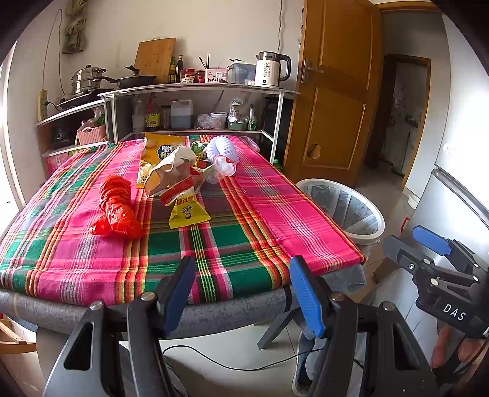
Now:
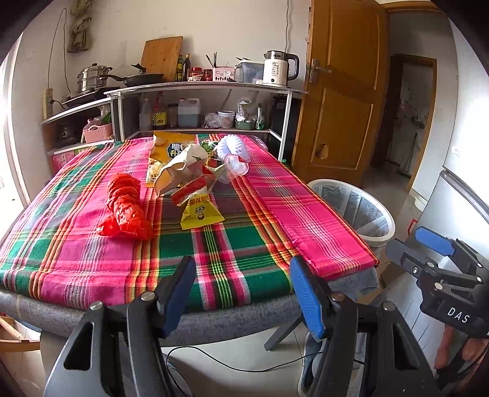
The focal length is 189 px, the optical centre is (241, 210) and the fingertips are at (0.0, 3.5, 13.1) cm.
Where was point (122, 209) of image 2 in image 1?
[113, 209]
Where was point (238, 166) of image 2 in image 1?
[226, 166]
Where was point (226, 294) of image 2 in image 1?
[210, 289]
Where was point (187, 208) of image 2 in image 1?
[175, 208]
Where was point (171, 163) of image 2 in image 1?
[160, 165]
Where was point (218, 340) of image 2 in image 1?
[203, 333]
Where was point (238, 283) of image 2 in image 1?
[221, 278]
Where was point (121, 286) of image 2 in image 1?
[112, 282]
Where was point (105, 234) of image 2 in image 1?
[98, 233]
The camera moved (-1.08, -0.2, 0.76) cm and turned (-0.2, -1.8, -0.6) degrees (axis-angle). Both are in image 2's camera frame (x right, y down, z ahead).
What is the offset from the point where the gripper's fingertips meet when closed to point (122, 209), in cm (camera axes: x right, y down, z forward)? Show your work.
Match in image 1: (113, 209)
Lens distortion: too large to triangulate
Estimated depth ≈ 17.4 cm
Right of the camera ≈ -12.9 cm
Down from the camera ≈ -0.1 cm
Offset = (right, down, depth) − fingertips = (-12.9, -0.1, 17.4) − (0.0, 3.5, 13.1) = (-12.9, -3.6, 4.3) cm
Between the fingers? no
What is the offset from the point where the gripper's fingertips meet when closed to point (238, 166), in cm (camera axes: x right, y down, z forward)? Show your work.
Match in image 1: (226, 166)
Lens distortion: small
With the camera's turn undone = (226, 166) rotated by (0.2, 1.8, 0.6) degrees = (232, 165)
Disparity in x = 232 − 238 = -6 px, too small to triangulate
Estimated depth ≈ 31.5 cm
Right of the camera ≈ -0.5 cm
Down from the camera ≈ -7.5 cm
Offset = (right, down, depth) − fingertips = (-0.5, -7.5, 31.5) − (0.0, 3.5, 13.1) = (-0.5, -11.0, 18.4) cm
Between the fingers? no
